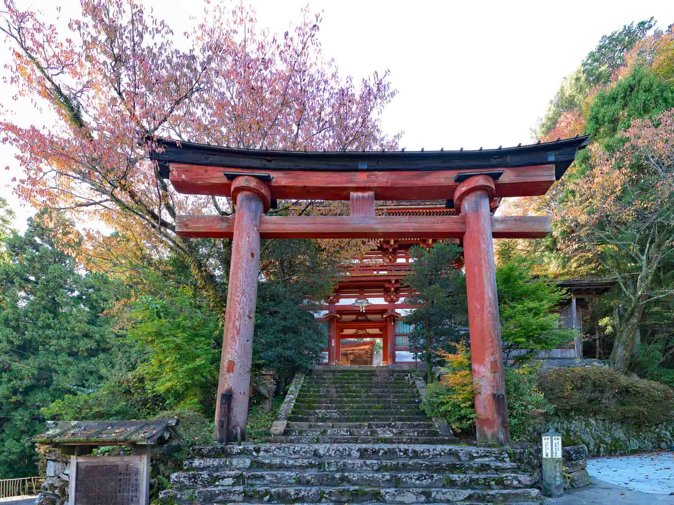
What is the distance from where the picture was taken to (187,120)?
10041 millimetres

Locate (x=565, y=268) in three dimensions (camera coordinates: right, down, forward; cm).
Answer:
(953, 66, 1739)

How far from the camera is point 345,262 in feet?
46.4

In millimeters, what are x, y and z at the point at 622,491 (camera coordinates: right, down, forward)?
(4267, 3579, 6199)

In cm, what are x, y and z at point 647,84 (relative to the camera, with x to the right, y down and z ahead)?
(1146, -620, 1527)

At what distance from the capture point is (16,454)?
17.2 metres

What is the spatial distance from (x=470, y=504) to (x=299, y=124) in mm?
8541

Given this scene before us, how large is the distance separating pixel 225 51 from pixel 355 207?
5568 millimetres

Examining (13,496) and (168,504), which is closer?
(168,504)

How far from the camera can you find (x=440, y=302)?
11187 millimetres

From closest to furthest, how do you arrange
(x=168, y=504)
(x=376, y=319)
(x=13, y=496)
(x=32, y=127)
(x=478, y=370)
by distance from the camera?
(x=168, y=504), (x=478, y=370), (x=32, y=127), (x=13, y=496), (x=376, y=319)

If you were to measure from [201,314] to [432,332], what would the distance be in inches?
233

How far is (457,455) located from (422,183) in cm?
438

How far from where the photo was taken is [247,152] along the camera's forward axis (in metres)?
7.48

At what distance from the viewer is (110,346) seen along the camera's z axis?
20.0 m

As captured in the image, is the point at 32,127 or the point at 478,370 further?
the point at 32,127

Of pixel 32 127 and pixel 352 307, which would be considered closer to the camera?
pixel 32 127

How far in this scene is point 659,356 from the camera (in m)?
14.5

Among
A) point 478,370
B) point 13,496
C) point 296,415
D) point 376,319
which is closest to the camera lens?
point 478,370

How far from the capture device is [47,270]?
20259mm

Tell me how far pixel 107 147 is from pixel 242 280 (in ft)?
12.9

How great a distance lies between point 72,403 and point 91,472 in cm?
431

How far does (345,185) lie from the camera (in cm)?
757
